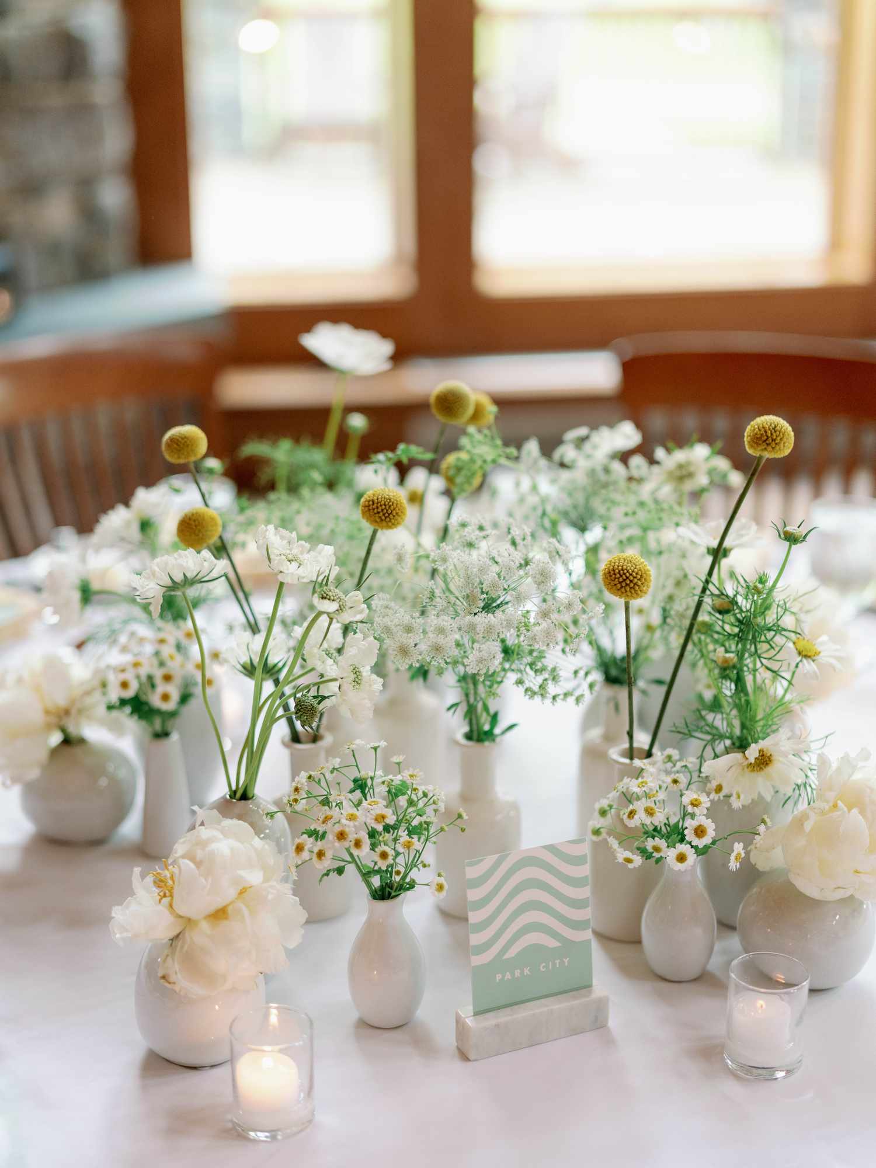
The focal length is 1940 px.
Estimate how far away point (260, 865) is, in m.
1.227
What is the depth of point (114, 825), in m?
1.508
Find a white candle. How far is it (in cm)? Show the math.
Pixel: (759, 1030)
Edge pixels: (752, 993), (766, 1065)
Apparent size = sqrt((766 - 752)^2 + (1065 - 993)^2) = 73 px
Physical size ≈ 4.7 cm
Distance = focal length * physical size / apparent size = 1940 * 4.7 / 73 = 124.9 cm
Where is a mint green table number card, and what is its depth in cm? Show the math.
Pixel: (529, 924)
Edge pixels: (511, 1004), (546, 844)
Apparent size = sqrt((546 - 511)^2 + (1004 - 844)^2) = 164 px
Physical size ≈ 10.6 cm
Distance = focal length * physical size / apparent size = 1940 * 10.6 / 164 = 125.4 cm
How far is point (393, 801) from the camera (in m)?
1.240
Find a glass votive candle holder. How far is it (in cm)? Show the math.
Pixel: (271, 1072)
Edge pixels: (270, 1139), (273, 1004)
Apparent size = sqrt((273 - 270)^2 + (1139 - 1004)^2) = 135 px
Physical size ≈ 8.2 cm
Distance = focal length * physical size / apparent size = 1940 * 8.2 / 135 = 117.8 cm
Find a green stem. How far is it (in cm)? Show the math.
Pixel: (702, 597)
Edge pixels: (648, 753), (758, 454)
Apparent size = sqrt((758 - 648)^2 + (753 - 454)^2) = 319 px
Physical size ≈ 21.3 cm
Distance = focal length * physical size / apparent size = 1940 * 21.3 / 319 = 129.5 cm
